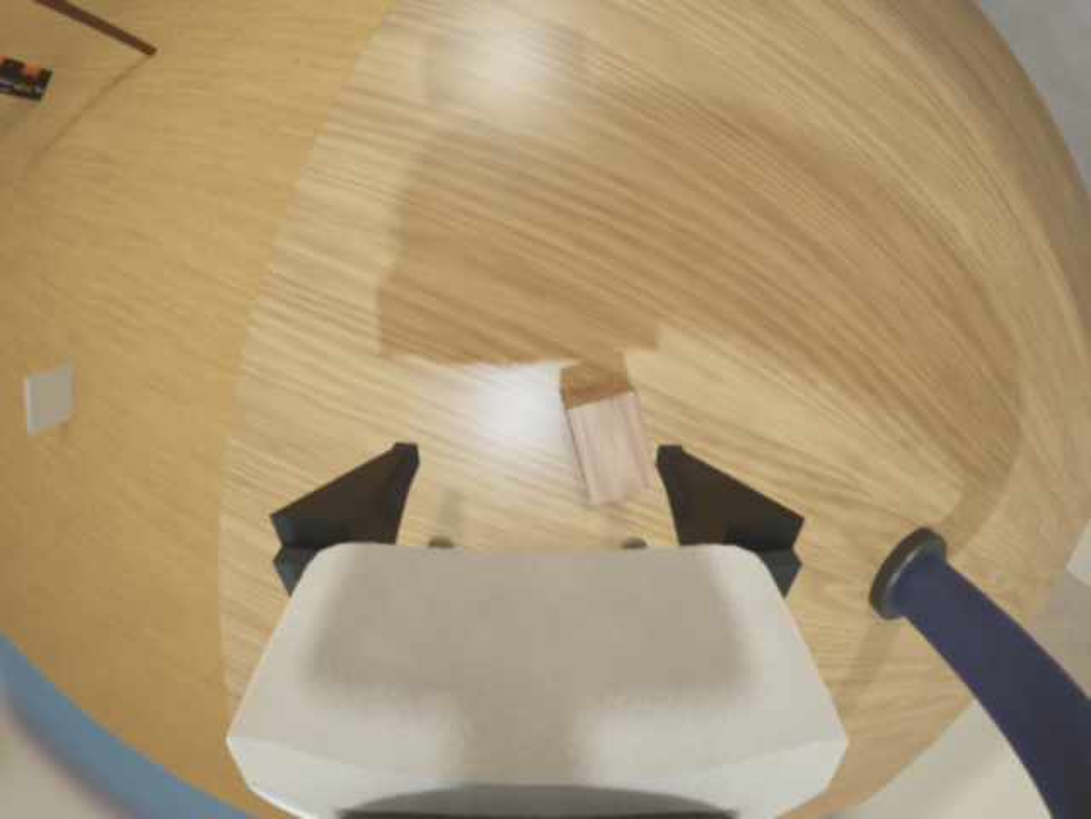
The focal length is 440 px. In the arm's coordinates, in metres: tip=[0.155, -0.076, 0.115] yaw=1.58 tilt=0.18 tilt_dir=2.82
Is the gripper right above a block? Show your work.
Block: at (609, 437)
Where the gripper would land: (528, 390)
Gap right in the picture ~ 0.033 m
Gap up in the picture ~ -0.013 m
Picture right, in the arm's axes = (cos(yaw), sin(yaw)) = (cos(1.58), sin(1.58)) = (-0.009, 1.000)
Picture up, in the arm's axes = (-sin(yaw), cos(yaw)) = (-1.000, -0.009)
Move = gap right * picture right + gap up * picture up = 0.033 * (-0.009, 1.000) + (-0.013) * (-1.000, -0.009) = (0.013, 0.033) m
New position = tip + move = (0.155, -0.076) + (0.013, 0.033) = (0.168, -0.043) m
Length of the move = sqrt(0.013**2 + 0.033**2) = 0.035 m
Lined up (within 0.02 m)? 0.035 >= 0.02, so no
